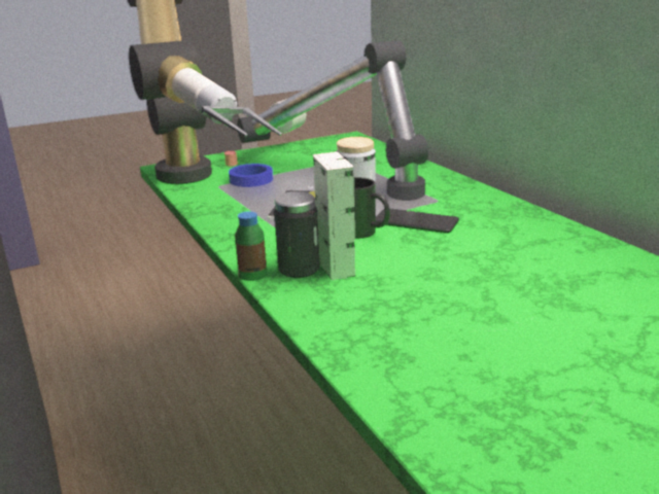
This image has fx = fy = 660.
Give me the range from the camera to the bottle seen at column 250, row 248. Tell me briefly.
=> Its depth is about 1.03 m.
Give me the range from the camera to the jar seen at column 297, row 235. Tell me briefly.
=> Its depth is about 1.02 m.
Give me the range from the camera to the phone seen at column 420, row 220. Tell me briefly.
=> Its depth is about 1.24 m.
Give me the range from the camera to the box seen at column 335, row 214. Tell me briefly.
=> Its depth is about 1.00 m.
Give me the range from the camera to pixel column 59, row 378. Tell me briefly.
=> Its depth is about 2.01 m.
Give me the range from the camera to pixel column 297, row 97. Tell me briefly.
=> Its depth is about 1.50 m.
